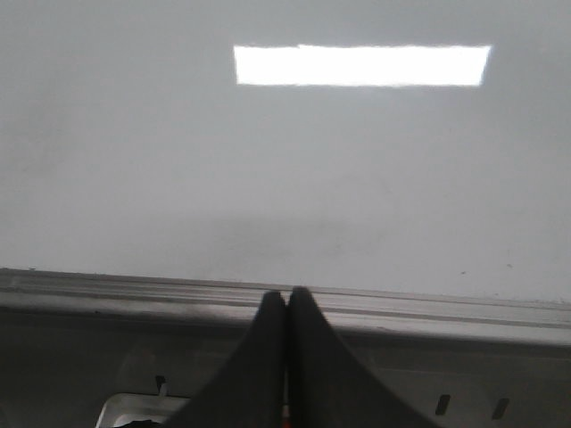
How far back from the lens is the ledge at pixel (135, 294)? Answer: Roughly 0.210m
What is the Euclidean distance between the spot at pixel (69, 75) and the spot at pixel (387, 267)? Answer: Roughly 0.194m
Say the depth of the spot at pixel (281, 140). Answer: Roughly 0.222m
Depth reading at the spot at pixel (387, 267)? Answer: Roughly 0.208m
